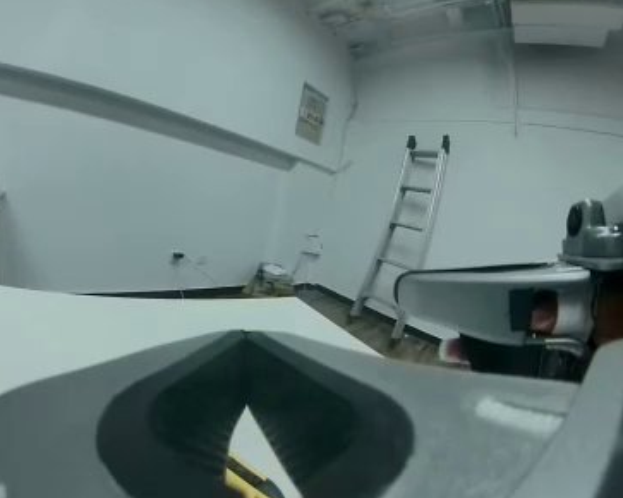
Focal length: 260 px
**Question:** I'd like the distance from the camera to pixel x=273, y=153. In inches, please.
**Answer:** Looks like 89.5 inches.

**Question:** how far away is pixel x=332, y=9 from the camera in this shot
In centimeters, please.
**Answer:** The depth is 188.9 centimeters.

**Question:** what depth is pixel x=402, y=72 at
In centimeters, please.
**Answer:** It's about 238.6 centimeters away.

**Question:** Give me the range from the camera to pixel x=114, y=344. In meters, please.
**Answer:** Somewhere near 0.356 meters.

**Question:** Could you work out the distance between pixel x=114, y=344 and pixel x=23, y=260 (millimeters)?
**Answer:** Roughly 1593 millimeters in a straight line.

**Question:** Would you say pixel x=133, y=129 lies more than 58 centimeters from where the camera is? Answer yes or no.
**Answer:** yes

